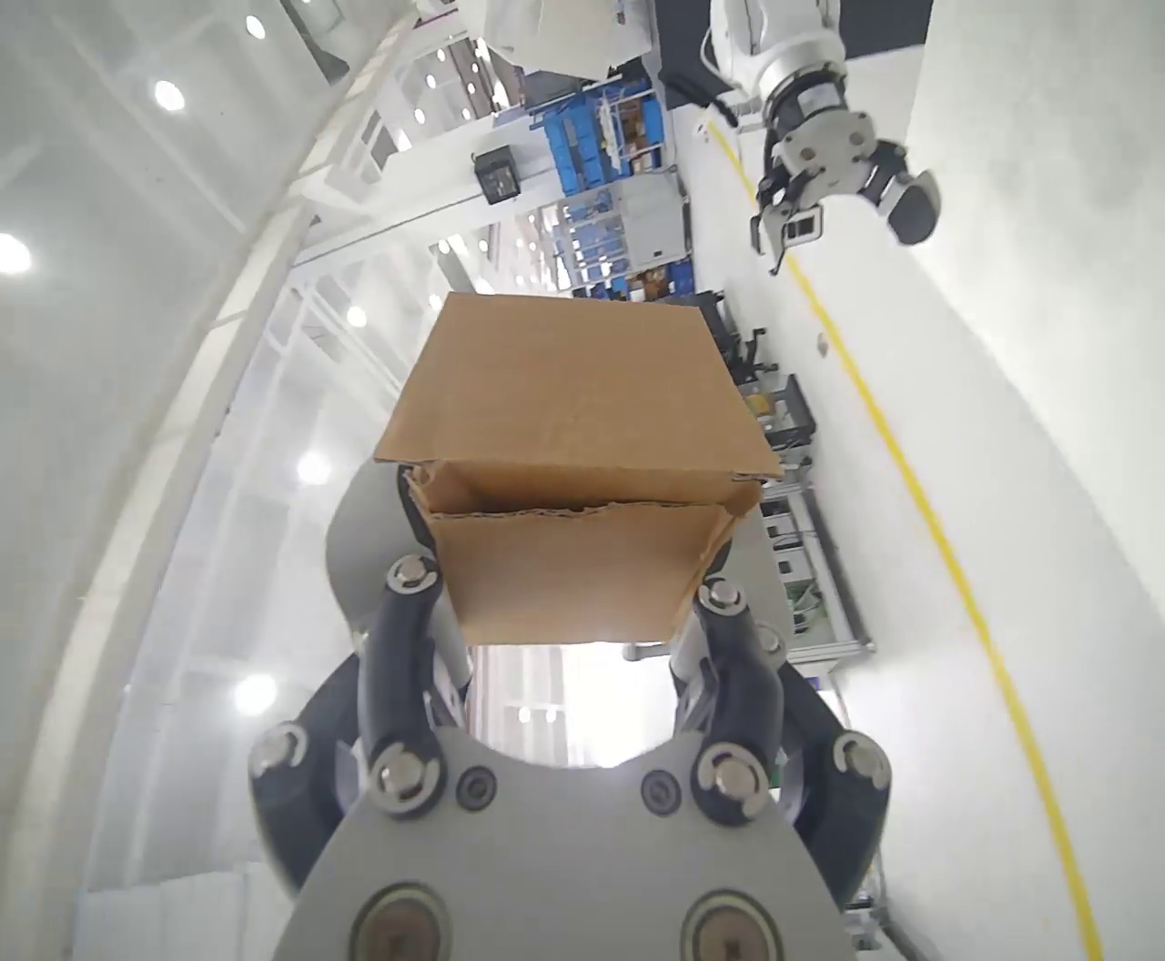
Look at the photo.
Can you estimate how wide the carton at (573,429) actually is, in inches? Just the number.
3.0
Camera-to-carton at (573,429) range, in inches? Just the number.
3.7
